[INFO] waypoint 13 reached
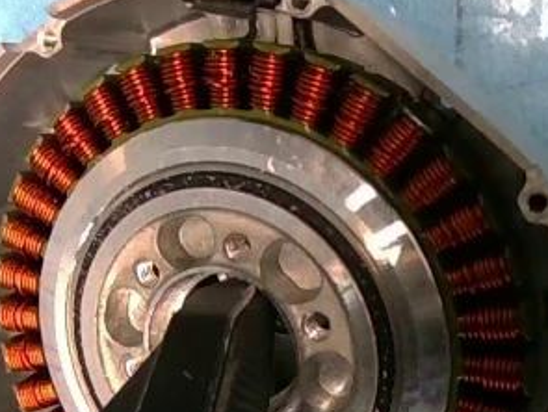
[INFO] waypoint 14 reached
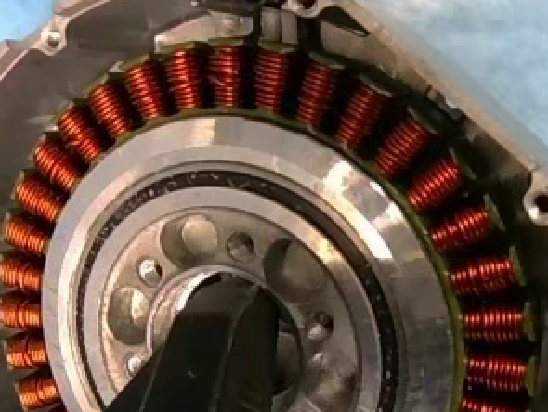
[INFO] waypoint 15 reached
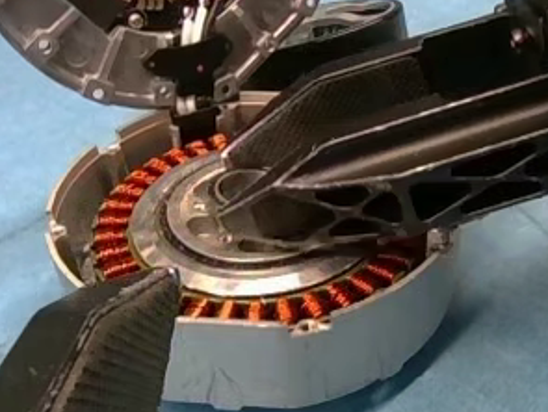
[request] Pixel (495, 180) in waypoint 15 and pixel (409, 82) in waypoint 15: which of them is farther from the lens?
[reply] pixel (409, 82) in waypoint 15
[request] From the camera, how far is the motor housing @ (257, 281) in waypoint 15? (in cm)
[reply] around 15.2 cm
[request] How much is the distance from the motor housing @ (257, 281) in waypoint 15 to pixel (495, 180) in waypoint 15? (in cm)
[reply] around 5.2 cm
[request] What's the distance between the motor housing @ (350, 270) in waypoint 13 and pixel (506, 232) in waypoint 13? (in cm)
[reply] around 2.0 cm
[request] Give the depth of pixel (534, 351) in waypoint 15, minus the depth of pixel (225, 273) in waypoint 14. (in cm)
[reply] 6.8 cm
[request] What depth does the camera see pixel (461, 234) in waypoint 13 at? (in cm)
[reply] around 8.9 cm
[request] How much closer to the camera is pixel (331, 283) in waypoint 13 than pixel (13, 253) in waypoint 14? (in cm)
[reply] 3.1 cm
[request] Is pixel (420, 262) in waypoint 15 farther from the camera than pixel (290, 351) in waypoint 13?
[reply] yes
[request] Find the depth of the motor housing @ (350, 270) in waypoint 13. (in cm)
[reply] around 9.0 cm
